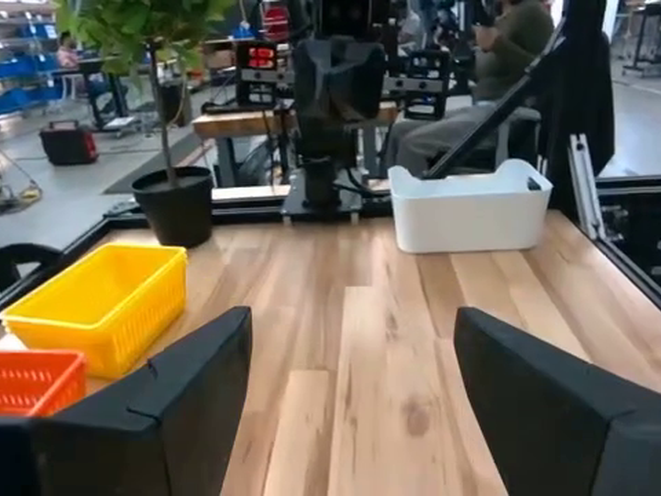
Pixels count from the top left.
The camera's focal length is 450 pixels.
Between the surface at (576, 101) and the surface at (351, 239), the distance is 14.2 in.
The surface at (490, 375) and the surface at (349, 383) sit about 12.5 in from each other.
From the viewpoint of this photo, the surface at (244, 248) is 25.6 in away.
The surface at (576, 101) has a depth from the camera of 24.2 in.
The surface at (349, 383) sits 15.4 in from the camera.
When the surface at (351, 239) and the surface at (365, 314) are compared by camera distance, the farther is the surface at (351, 239).
